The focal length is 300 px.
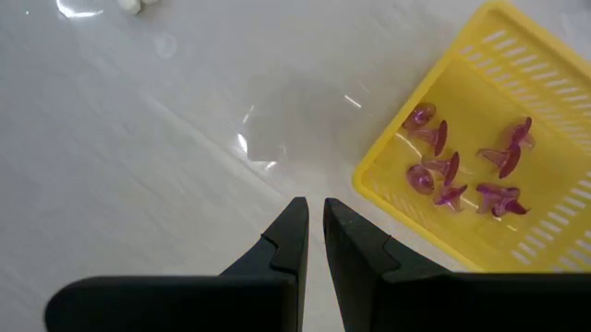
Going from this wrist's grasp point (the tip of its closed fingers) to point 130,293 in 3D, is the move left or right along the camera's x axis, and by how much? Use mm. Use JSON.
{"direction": "left", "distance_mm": 29}

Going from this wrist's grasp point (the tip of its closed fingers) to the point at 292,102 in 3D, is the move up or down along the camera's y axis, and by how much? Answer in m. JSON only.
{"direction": "up", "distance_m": 0.063}

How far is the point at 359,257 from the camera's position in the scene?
0.07 metres

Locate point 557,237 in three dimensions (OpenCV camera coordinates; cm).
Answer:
(17.3, 4.6, 19.5)

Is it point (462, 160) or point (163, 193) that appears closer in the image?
point (462, 160)

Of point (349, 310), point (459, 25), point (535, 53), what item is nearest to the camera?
point (349, 310)

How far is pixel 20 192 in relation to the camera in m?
0.24

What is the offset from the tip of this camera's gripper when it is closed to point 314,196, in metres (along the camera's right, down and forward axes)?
(0.006, 0.004, 0.113)

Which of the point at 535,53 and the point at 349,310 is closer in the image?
the point at 349,310

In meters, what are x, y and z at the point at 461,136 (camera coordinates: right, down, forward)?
(0.114, -0.021, 0.203)

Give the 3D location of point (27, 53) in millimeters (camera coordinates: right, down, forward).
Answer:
(-190, -81, 214)

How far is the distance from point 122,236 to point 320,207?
159 mm

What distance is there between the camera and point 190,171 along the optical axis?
0.22 meters

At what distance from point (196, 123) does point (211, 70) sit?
38 mm

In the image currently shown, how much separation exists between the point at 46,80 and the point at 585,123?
35.4 cm

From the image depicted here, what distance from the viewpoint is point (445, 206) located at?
0.695 ft

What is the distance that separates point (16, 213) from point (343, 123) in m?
0.27

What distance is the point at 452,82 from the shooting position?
19.6cm

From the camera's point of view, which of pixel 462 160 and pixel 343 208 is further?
pixel 462 160

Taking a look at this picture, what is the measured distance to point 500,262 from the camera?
0.21 m

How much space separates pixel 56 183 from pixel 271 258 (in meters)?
0.24

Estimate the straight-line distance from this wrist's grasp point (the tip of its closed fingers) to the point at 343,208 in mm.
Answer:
15

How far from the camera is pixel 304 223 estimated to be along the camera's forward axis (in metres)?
0.09

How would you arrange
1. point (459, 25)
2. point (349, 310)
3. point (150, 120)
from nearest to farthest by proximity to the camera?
1. point (349, 310)
2. point (459, 25)
3. point (150, 120)

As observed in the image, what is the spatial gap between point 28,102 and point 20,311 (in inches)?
7.10

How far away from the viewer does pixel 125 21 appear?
0.20 m

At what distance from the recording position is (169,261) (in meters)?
0.24
